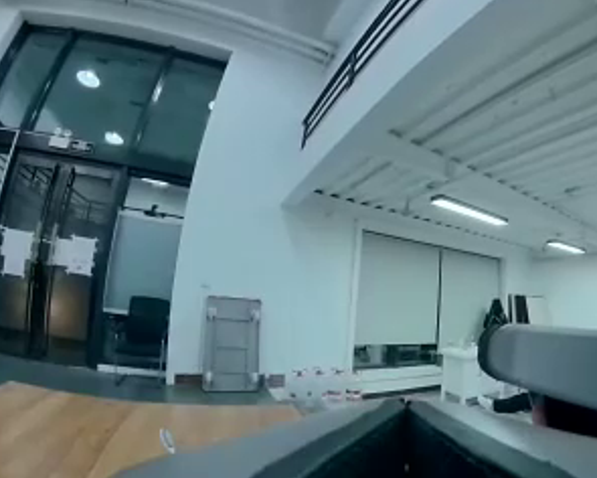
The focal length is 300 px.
| point (134, 335)–point (304, 337) distance (feet) | 7.0 |
| nearer of point (425, 21) and point (470, 256) | point (425, 21) |
| point (425, 21) distance from point (197, 395) (feet) | 12.9 |
| viewer distance to point (134, 335) (feet) | 12.1 |
| depth at point (304, 337) (feet) | 13.3 |
